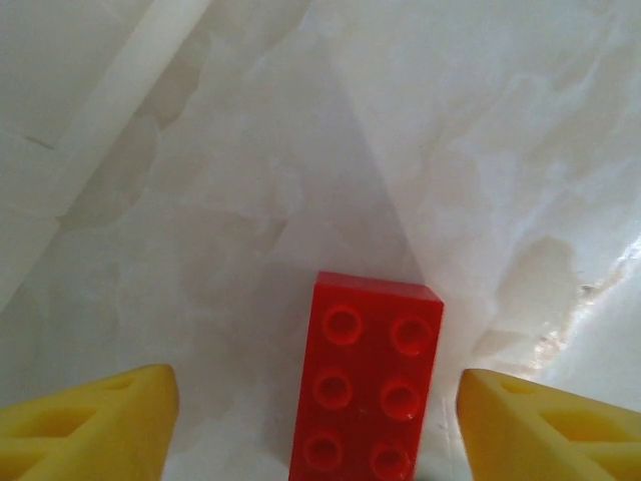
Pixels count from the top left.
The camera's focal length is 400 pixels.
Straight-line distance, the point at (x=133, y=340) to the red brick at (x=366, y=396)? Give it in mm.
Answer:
My estimate is 72 millimeters.
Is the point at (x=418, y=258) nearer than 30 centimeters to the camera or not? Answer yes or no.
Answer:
yes
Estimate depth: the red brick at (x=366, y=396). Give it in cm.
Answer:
It's about 9.6 centimeters away.
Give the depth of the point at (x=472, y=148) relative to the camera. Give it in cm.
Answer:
Its depth is about 10.8 centimeters.
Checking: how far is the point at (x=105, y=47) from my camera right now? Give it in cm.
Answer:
Roughly 7.4 centimeters.
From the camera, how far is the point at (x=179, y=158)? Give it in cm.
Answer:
Its depth is about 11.3 centimeters.
